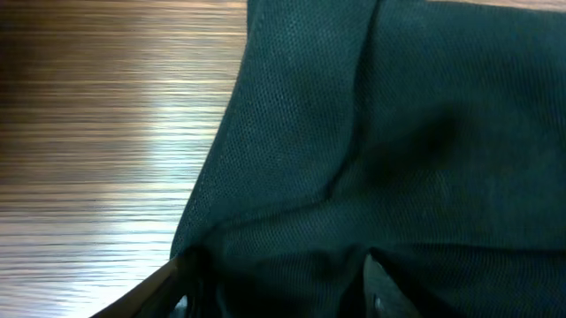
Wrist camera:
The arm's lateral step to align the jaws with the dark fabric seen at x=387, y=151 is 4cm to the right.
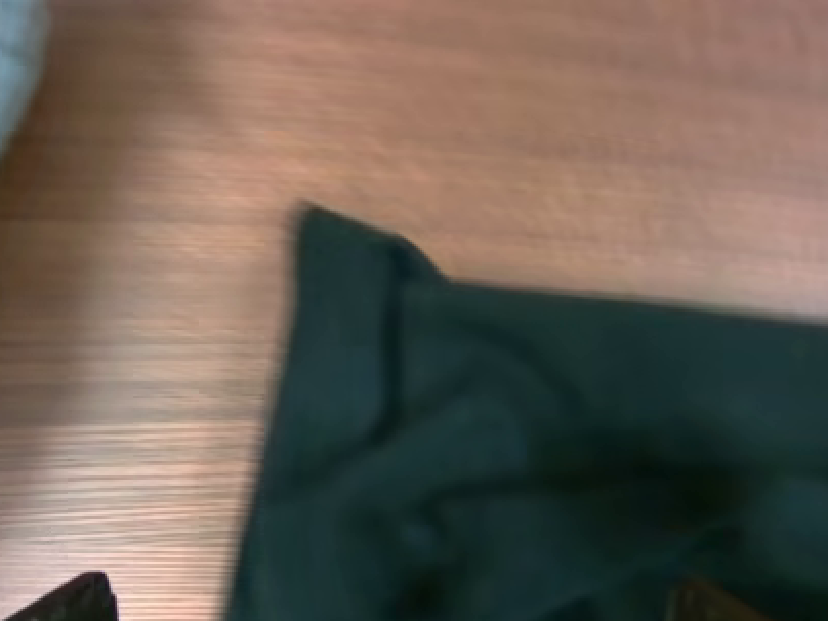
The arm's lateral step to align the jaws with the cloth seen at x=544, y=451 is 6cm to the right.
